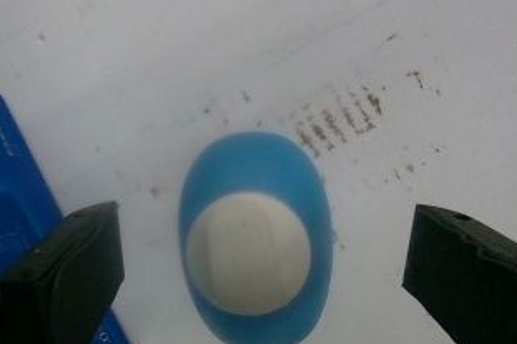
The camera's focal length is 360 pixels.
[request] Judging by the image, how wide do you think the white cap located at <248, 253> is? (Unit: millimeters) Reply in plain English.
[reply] About 31 mm.
